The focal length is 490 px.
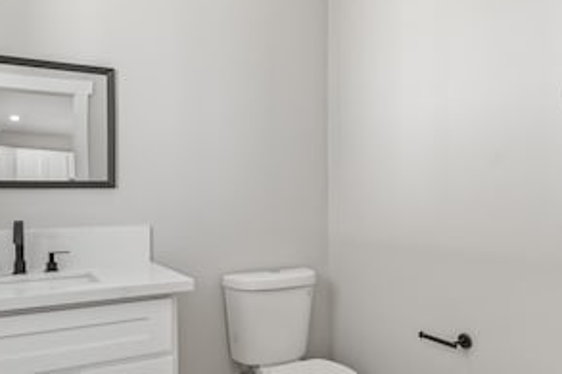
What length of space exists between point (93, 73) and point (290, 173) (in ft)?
3.27

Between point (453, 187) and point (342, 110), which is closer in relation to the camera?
point (453, 187)

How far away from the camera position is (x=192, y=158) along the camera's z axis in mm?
2218

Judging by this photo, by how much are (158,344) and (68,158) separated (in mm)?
855

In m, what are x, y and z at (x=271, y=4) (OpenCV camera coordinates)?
(-0.05, -0.88, 2.43)

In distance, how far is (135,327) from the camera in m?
1.59

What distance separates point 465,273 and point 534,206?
1.19ft

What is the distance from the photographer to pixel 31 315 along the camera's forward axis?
1.43 meters

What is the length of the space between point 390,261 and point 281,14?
1.30 meters

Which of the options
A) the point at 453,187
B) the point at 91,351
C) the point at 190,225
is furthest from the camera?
the point at 190,225

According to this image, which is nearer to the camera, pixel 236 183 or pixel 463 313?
pixel 463 313

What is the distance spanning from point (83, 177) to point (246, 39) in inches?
38.6

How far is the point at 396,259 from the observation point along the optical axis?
82.3 inches

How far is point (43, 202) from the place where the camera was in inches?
75.8

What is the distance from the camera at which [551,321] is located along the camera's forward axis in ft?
4.85

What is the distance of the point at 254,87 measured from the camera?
2.37 metres

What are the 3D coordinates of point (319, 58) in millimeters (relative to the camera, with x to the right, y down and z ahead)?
(195, -651, 2546)

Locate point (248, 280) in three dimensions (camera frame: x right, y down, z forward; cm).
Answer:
(-14, 41, 215)

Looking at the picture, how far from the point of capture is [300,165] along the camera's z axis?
97.4 inches

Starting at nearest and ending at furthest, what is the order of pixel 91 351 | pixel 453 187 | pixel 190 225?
pixel 91 351, pixel 453 187, pixel 190 225

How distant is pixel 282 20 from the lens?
2454mm

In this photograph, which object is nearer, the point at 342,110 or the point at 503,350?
the point at 503,350

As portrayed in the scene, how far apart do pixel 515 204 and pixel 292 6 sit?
4.84ft
